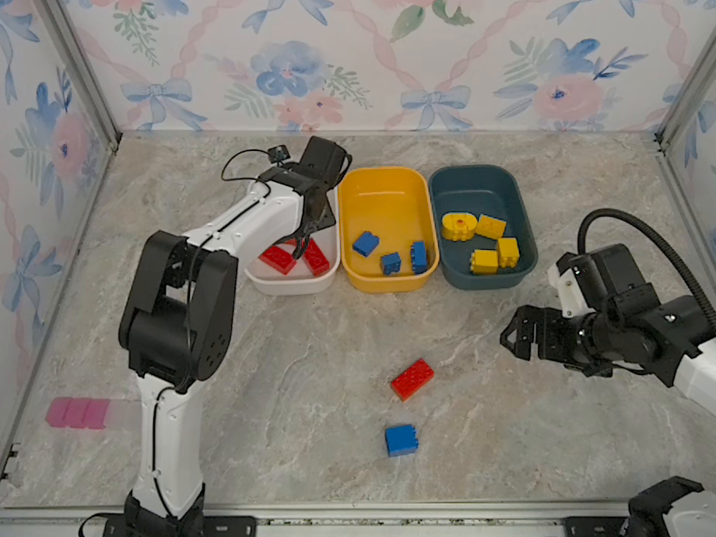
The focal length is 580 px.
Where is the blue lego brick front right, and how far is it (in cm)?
(368, 241), 104.8 cm
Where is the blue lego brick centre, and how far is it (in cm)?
(403, 439), 84.3 cm
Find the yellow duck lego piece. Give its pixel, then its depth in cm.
(457, 226), 104.5 cm
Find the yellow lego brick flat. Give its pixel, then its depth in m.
(493, 227), 1.059 m
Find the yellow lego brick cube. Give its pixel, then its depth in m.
(482, 261), 1.010 m
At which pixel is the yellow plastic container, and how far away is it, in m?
(388, 229), 1.067 m
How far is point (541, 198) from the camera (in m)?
1.131
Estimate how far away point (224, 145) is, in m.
1.214
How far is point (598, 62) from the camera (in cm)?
113.3
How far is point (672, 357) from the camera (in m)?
0.546
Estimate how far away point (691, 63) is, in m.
1.130
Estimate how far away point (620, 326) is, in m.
0.616
